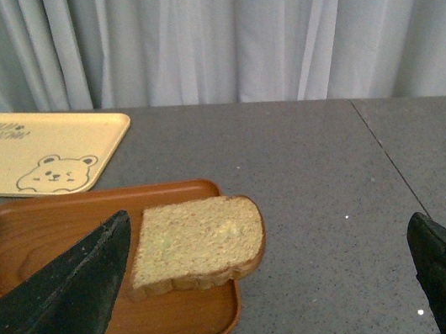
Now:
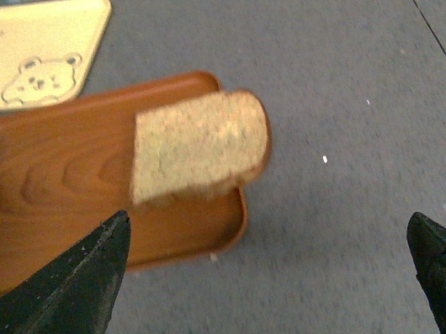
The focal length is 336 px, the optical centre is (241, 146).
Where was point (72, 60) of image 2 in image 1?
[89, 161]
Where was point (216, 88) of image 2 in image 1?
[217, 194]
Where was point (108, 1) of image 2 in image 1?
[128, 117]
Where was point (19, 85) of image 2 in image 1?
[36, 176]
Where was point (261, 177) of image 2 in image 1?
[254, 274]
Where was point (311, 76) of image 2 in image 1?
[298, 193]
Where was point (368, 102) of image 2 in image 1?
[347, 217]
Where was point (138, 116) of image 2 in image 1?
[146, 211]
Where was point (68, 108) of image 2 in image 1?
[79, 200]
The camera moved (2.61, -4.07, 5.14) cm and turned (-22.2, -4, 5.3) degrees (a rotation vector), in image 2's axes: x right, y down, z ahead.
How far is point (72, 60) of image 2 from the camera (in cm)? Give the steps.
Same point in image 1: (89, 161)
Lens distortion: small
Corrected for the turn = (89, 161) rotated by (22.2, 4, -5.3) degrees = (106, 42)
Parallax in x = 106 - 72 = 34 px
Pixels from centre = 106 - 241 = -135 px
Depth = (focal length * move right - pixels from centre * move ahead) / parallax = (336 * 2.61 - (-135) * 5.14) / 34 = (876.96 - (-693.9)) / 34 = 1570.86 / 34 = 46.2 cm
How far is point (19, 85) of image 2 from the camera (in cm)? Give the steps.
Same point in image 1: (36, 176)
Lens distortion: small
Corrected for the turn = (36, 176) rotated by (22.2, 4, -5.3) degrees = (59, 62)
Parallax in x = 59 - 19 = 40 px
Pixels from centre = 59 - 241 = -182 px
Depth = (focal length * move right - pixels from centre * move ahead) / parallax = (336 * 2.61 - (-182) * 5.14) / 40 = (876.96 - (-935.48)) / 40 = 1812.44 / 40 = 45.3 cm
